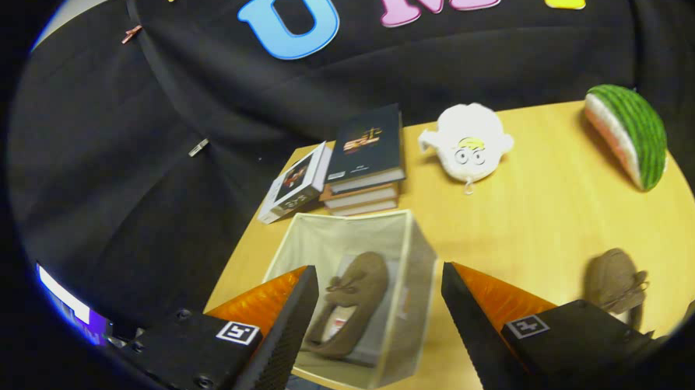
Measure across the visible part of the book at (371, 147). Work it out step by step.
Real size ~ 16.1 cm
Opposite edges: (331, 157), (401, 141)
Size in the image = sqrt((401 - 331)**2 + (157 - 141)**2) = 72 px
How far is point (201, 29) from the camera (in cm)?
62.6
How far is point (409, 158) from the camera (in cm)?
65.7
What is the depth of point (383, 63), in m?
0.706
